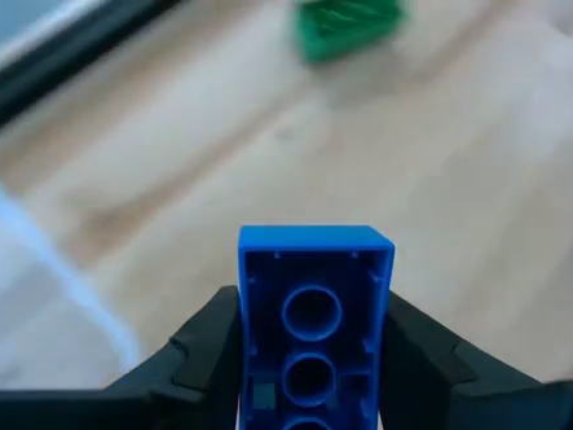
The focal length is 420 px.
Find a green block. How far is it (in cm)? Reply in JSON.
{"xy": [343, 25], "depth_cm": 24.4}
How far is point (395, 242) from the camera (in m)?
0.24
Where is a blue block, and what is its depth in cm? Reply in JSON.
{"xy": [313, 270], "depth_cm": 9.0}
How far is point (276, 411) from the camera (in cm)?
9.4
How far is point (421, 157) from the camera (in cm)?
25.3
